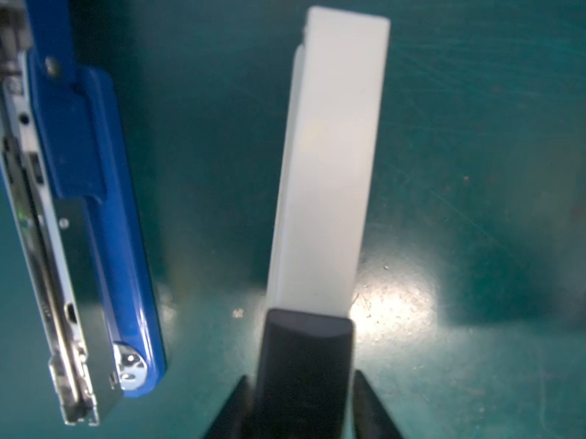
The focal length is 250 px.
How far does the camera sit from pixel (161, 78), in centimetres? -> 11.1 centimetres.
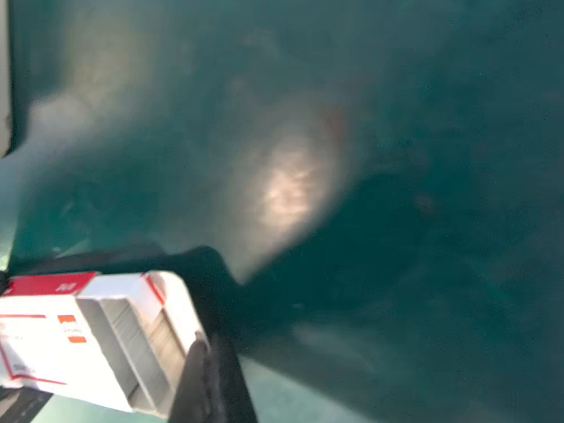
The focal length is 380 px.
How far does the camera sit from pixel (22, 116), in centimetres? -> 9.5 centimetres.
